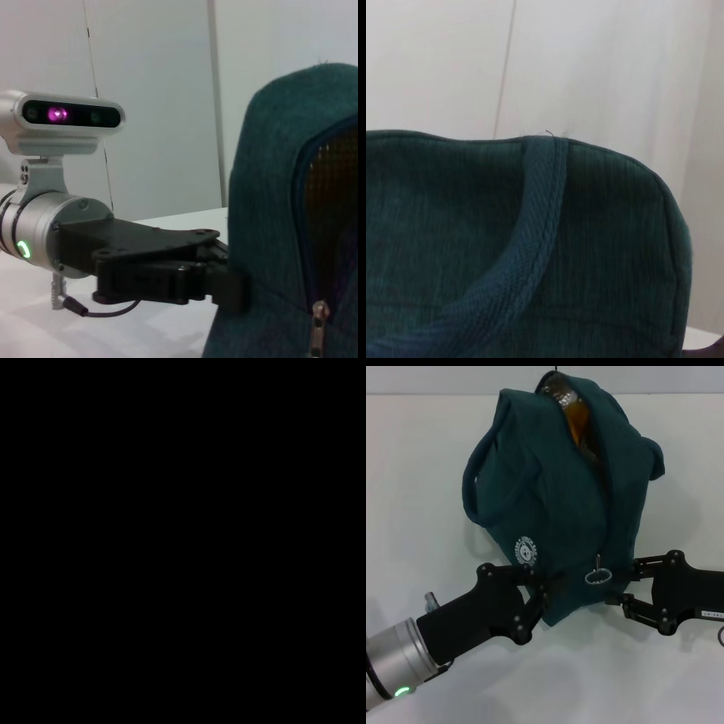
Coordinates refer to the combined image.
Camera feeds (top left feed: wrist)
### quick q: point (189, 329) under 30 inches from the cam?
yes

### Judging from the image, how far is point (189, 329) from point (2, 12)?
The estimated distance from point (2, 12) to point (189, 329) is 41.6 inches.

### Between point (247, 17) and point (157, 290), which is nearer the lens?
Weighing point (157, 290) against point (247, 17) for camera distance, the nearer is point (157, 290).

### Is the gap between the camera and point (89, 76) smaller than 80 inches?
yes

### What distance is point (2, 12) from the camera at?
The distance from the camera to point (2, 12) is 46.8 inches.

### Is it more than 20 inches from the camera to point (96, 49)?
yes

